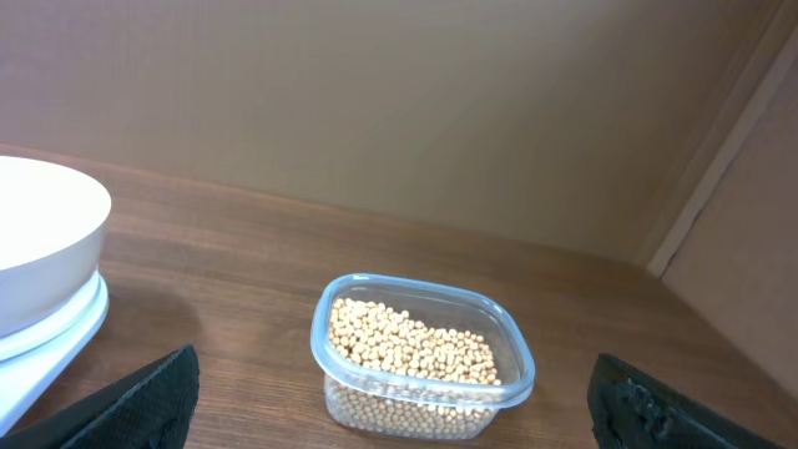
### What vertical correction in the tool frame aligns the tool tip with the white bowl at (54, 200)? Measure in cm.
For the arm to point straight at the white bowl at (54, 200), its up/down shift in gripper coordinates is 4.6 cm down.

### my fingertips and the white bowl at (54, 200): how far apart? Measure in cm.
roughly 36.1 cm

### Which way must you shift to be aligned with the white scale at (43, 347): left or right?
Left.

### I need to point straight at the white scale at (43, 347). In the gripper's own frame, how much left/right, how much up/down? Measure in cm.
Move 23.0 cm to the left and 11.0 cm down.

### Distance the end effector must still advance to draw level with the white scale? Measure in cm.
13.0 cm or so.

